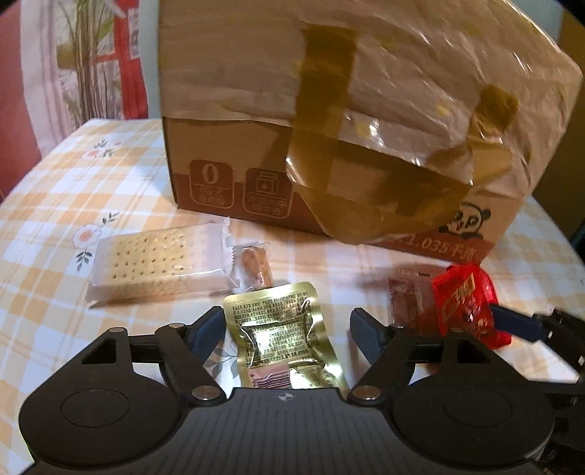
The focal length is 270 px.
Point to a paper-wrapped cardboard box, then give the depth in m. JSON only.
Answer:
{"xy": [329, 121], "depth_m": 0.147}

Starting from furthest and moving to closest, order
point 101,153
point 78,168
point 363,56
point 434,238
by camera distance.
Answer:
point 101,153
point 78,168
point 434,238
point 363,56

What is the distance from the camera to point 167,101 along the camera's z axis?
15.6 centimetres

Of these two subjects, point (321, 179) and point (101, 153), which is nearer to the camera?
point (321, 179)

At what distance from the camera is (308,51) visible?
0.401ft

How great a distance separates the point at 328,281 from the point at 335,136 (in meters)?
0.099

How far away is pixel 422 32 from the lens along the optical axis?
0.098 metres

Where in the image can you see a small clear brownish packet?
[406, 299]

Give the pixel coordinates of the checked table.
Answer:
[44,204]

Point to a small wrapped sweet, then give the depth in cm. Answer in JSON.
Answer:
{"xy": [255, 270], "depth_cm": 18.3}

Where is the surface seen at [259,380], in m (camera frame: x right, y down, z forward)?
(-0.015, 0.073, 0.138)

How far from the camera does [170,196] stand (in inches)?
9.41

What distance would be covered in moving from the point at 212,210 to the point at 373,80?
0.514ft

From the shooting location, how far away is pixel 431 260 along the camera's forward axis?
0.712 feet

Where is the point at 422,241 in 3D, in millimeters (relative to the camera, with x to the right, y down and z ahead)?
(113, -5, 208)

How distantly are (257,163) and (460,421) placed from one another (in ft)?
0.593

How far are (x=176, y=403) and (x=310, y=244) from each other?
0.173m

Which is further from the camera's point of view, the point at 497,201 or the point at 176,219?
the point at 176,219

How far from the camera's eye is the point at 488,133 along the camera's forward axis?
0.424ft

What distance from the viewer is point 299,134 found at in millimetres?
155

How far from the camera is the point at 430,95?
125mm
